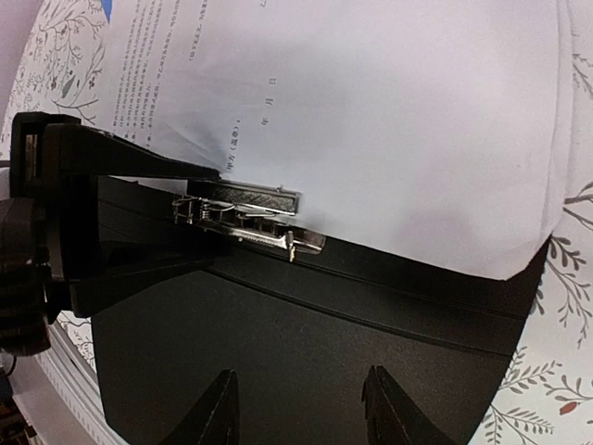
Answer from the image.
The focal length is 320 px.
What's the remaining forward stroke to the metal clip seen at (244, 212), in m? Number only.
0.084
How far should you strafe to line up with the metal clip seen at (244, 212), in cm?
left 2.9
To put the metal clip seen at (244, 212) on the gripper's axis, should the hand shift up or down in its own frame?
up
